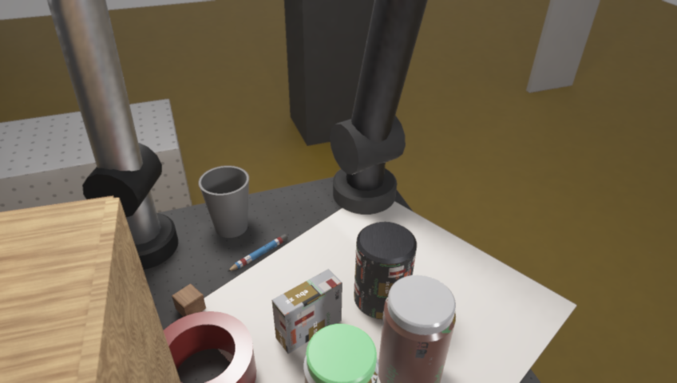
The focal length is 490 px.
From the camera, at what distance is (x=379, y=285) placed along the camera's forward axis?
1.952ft

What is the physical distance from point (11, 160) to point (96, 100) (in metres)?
1.350

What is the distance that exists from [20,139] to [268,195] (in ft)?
4.472

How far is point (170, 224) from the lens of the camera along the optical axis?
0.729m

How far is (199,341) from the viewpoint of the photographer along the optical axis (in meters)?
0.587

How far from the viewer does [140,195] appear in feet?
2.067

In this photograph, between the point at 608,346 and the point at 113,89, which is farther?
the point at 608,346

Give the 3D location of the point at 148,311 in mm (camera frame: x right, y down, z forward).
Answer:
(-140, 88, 361)

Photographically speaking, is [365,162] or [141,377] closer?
[141,377]

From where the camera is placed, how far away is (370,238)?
1.967 feet

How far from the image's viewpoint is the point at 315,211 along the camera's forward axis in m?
0.810

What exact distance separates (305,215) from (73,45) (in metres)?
0.412

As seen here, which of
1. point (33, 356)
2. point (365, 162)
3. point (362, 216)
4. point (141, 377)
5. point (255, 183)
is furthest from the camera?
point (255, 183)

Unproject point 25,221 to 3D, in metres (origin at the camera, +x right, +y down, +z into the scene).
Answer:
(-0.194, 0.019, 0.306)

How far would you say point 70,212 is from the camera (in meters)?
0.313

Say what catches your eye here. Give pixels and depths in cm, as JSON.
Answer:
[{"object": "box", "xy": [307, 309], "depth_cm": 57.3}, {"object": "jar", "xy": [416, 330], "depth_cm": 47.2}, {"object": "can", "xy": [381, 264], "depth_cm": 57.3}, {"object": "cup", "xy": [227, 205], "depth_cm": 70.9}]

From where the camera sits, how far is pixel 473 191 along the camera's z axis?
2345mm

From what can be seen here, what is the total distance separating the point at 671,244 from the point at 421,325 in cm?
207.8
